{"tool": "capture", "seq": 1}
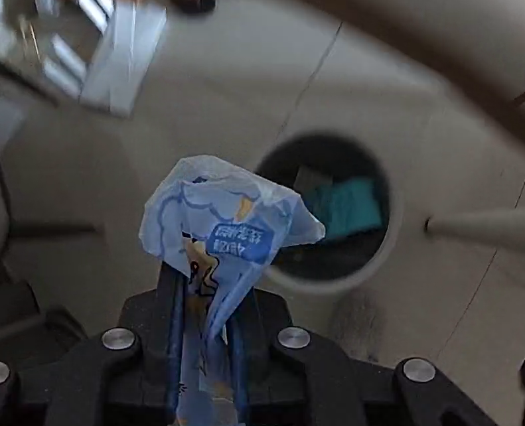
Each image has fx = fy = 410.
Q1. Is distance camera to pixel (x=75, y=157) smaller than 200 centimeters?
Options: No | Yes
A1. Yes

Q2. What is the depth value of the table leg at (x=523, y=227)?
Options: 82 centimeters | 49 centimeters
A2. 49 centimeters

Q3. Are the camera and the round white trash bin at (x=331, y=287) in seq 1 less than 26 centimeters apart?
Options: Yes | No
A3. No

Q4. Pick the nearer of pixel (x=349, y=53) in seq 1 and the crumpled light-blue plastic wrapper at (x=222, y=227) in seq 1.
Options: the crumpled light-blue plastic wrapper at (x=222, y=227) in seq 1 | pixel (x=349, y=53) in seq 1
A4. the crumpled light-blue plastic wrapper at (x=222, y=227) in seq 1

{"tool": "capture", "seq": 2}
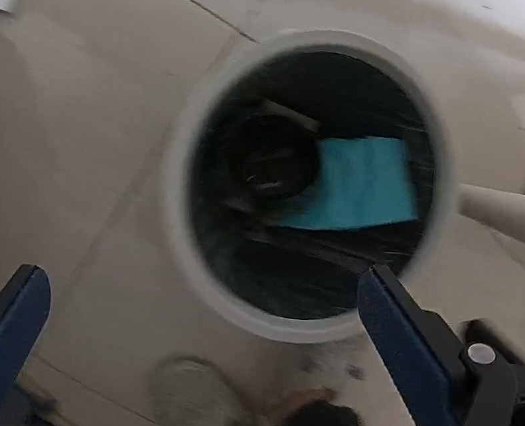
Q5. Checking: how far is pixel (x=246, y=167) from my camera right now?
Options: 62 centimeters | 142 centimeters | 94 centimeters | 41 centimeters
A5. 41 centimeters

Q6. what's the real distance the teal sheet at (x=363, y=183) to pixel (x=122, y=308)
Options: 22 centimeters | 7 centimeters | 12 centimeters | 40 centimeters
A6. 40 centimeters

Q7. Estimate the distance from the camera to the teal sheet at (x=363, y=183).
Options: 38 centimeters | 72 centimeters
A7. 38 centimeters

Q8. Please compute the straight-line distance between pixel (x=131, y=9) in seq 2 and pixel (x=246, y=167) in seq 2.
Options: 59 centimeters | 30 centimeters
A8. 30 centimeters

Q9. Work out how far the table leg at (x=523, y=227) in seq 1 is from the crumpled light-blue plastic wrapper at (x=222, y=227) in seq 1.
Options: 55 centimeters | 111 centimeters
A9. 55 centimeters

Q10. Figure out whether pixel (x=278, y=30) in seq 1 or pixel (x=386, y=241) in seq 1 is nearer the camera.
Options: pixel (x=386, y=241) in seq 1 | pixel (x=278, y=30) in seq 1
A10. pixel (x=386, y=241) in seq 1

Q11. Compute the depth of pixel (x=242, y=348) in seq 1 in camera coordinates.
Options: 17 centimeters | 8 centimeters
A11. 8 centimeters

